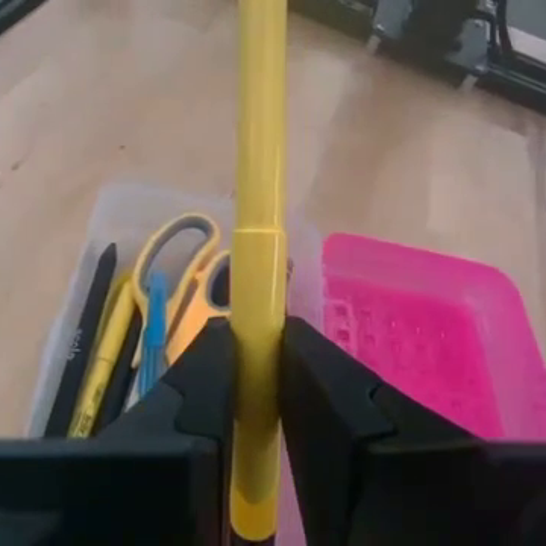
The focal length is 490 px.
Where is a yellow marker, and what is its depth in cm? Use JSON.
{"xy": [260, 199], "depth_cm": 9.7}
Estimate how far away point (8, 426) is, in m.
0.229
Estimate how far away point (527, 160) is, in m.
0.462
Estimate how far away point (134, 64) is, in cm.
41.5
